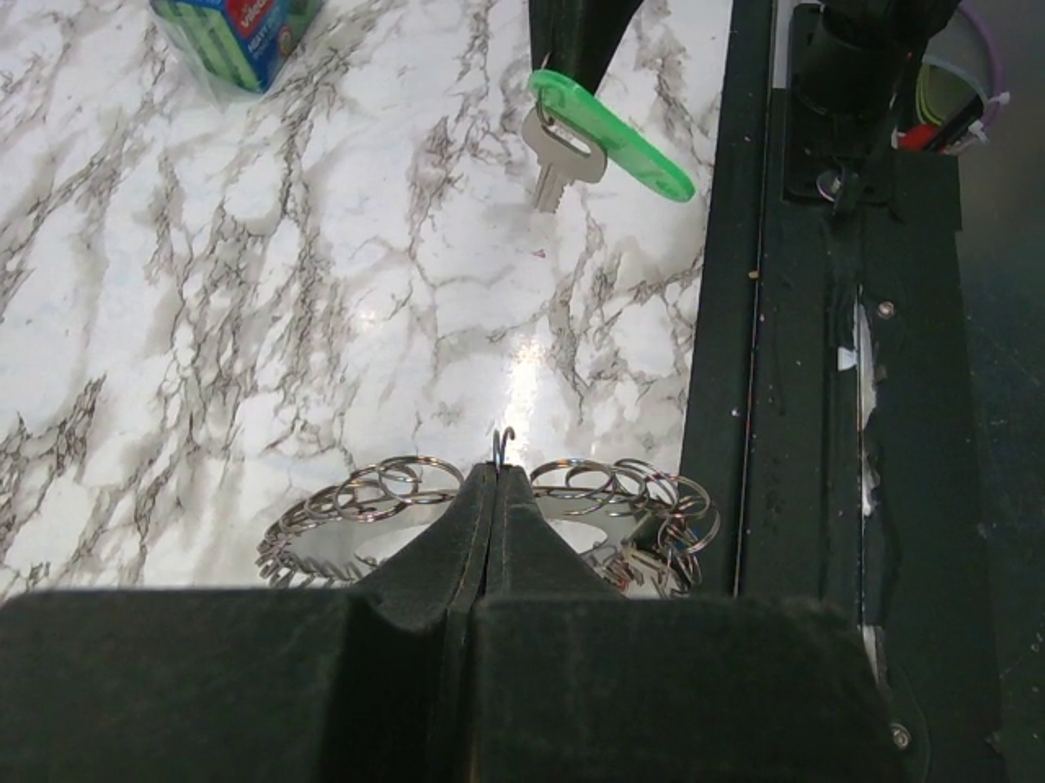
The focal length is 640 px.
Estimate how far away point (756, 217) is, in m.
0.440
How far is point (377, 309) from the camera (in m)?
0.426
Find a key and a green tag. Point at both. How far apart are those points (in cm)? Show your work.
Key: pixel (564, 163), depth ≈ 15.6 cm
Green tag: pixel (564, 98), depth ≈ 14.3 cm
Offset across the image ≈ 1.0 cm
Depth offset = 15.6 - 14.3 = 1.3 cm
Distance = sqrt(offset across the image^2 + depth offset^2) = sqrt(1.0^2 + 1.3^2) = 1.6 cm
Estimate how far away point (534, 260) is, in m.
0.434
